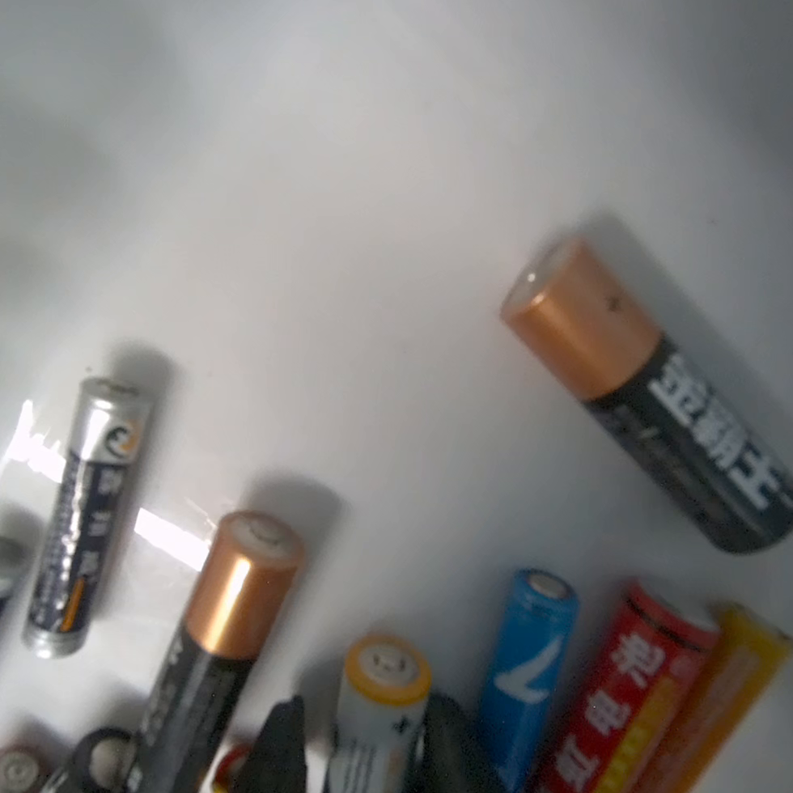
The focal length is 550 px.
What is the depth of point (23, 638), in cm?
9.1
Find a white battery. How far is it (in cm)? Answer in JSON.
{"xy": [376, 739], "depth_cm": 8.4}
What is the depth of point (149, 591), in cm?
9.5
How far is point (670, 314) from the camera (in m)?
0.081
